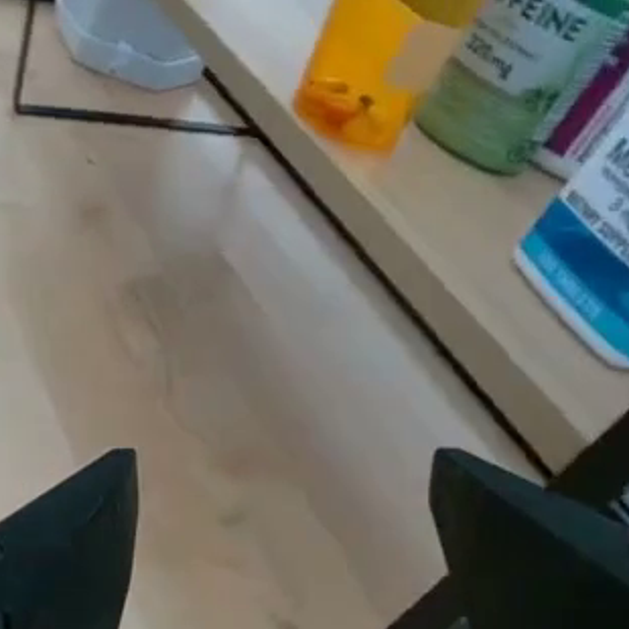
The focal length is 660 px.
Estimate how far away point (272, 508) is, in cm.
28.9
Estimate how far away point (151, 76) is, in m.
0.532
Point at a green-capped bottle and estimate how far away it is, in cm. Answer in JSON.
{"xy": [544, 35], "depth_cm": 20.9}
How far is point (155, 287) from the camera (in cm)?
36.8
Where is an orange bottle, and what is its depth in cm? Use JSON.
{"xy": [354, 100], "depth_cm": 20.5}
